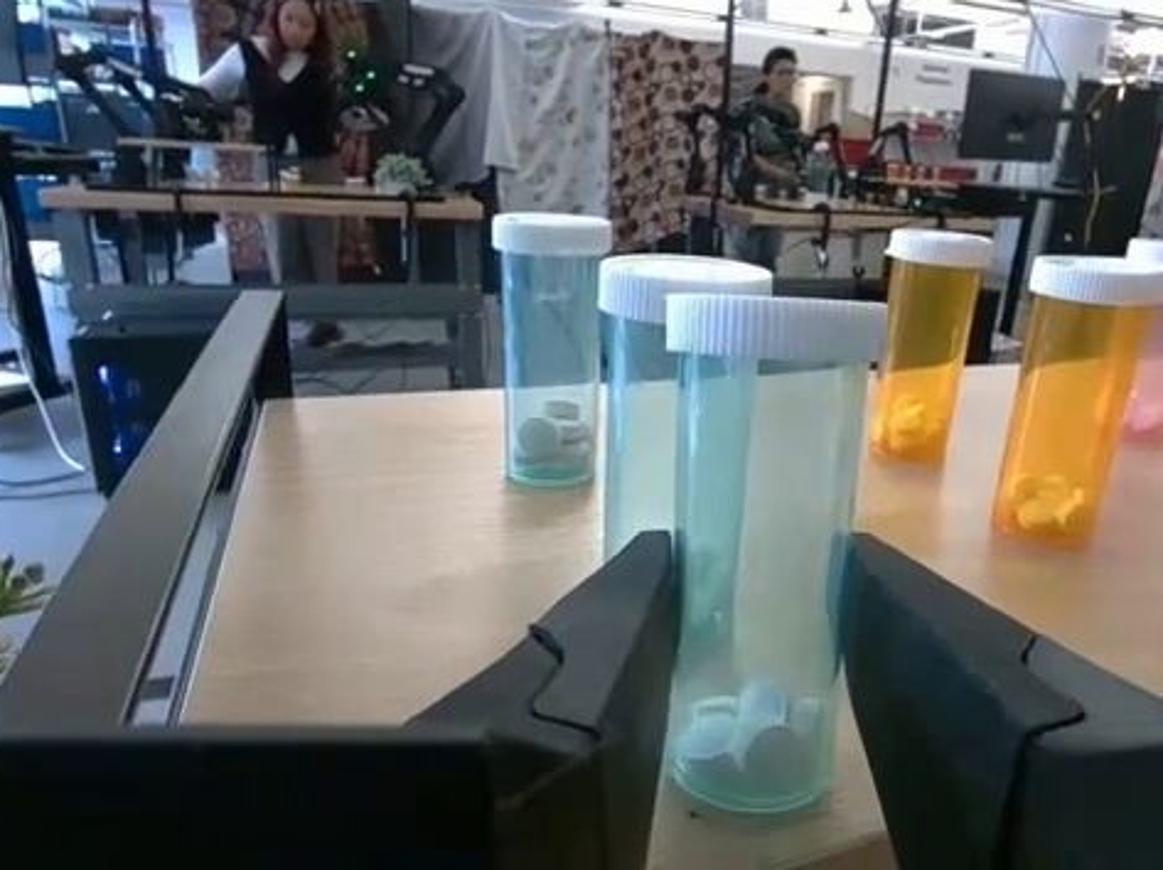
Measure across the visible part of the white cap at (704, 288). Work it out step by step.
Actual size ≈ 2.5 cm
Opposite edges: (601, 288), (770, 288)
Size in the image = 770 - 601 = 169 px
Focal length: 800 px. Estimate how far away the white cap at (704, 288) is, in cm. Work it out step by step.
Depth = focal length × actual size / size in the image = 800 × 2.5 / 169 = 11.8 cm
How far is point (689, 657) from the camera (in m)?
0.098
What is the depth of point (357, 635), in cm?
13.1
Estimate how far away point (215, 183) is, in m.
2.343
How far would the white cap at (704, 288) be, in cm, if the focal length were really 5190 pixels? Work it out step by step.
Depth = focal length × actual size / size in the image = 5190 × 2.5 / 169 = 76.8 cm
